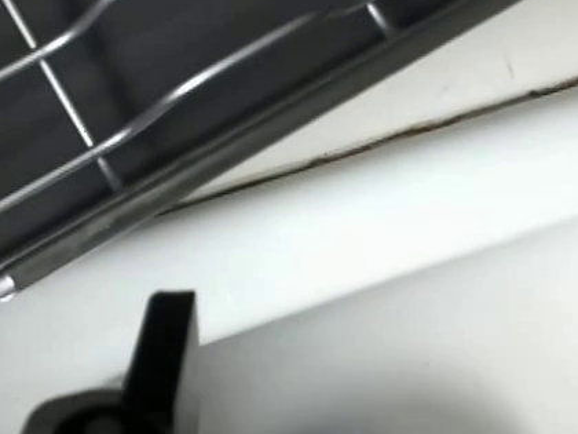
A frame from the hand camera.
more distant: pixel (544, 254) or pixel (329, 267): Pixel (544, 254).
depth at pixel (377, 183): 34.8 centimeters.
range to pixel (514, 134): 35.6 centimeters.
